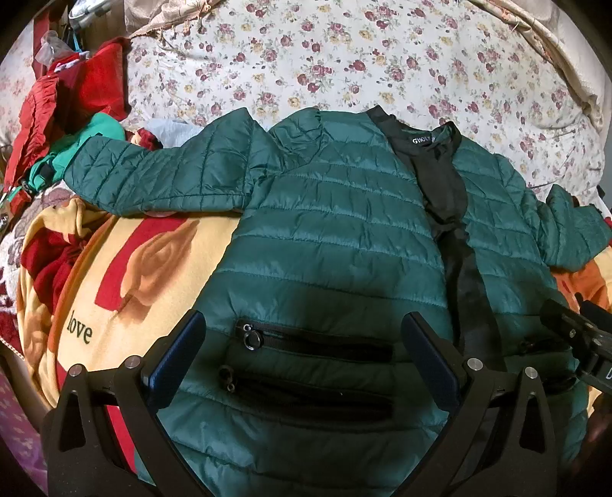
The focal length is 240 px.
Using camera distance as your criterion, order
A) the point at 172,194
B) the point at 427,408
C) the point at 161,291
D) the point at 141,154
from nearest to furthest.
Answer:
the point at 427,408, the point at 161,291, the point at 172,194, the point at 141,154

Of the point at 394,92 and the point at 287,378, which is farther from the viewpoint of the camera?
the point at 394,92

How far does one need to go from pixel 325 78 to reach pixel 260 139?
22.6 cm

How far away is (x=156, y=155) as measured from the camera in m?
0.330

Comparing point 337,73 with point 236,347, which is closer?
point 236,347

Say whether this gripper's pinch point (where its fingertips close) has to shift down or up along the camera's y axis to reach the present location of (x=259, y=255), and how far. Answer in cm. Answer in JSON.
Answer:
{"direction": "up", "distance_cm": 3.0}

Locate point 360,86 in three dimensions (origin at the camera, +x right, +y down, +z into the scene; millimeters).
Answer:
(107, -307, 355)

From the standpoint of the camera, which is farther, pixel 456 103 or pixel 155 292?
pixel 456 103

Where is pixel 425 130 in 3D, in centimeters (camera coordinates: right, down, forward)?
(21.6, -21.1, 33.6)

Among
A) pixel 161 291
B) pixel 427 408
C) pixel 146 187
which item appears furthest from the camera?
pixel 146 187

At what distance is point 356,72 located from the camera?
345 millimetres

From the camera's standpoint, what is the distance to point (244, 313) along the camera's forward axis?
16.7 cm

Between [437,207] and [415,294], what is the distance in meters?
0.146

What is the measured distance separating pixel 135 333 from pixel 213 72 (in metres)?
0.535

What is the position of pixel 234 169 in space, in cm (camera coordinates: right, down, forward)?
(-8.0, -9.4, 25.7)

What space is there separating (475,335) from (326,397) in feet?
0.441

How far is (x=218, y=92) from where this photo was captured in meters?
0.398

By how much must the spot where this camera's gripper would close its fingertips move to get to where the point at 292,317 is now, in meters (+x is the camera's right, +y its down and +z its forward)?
(-0.007, 0.014, 0.036)

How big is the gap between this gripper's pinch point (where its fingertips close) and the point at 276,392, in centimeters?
5.8

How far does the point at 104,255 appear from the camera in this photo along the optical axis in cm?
23.8

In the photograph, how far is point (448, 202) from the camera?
259 millimetres

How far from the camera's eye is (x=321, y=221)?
235mm

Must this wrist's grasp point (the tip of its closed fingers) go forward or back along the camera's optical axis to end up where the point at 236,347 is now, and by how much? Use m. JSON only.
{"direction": "forward", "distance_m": 0.020}

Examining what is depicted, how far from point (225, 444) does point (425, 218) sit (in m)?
0.296

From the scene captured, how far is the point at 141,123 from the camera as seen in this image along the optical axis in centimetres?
42.4

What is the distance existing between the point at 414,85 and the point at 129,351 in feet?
1.916

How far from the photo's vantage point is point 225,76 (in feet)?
1.293
